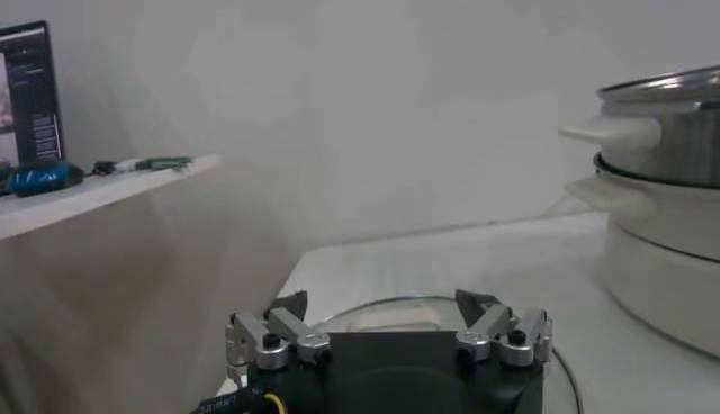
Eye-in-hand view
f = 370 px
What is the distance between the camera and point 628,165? 32.4 cm.
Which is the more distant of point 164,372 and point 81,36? Point 164,372.
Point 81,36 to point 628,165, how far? 86.0 cm.
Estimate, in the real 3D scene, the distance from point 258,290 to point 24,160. 44.9 cm.
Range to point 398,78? 62.4 cm.
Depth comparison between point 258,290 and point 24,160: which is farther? Point 258,290.
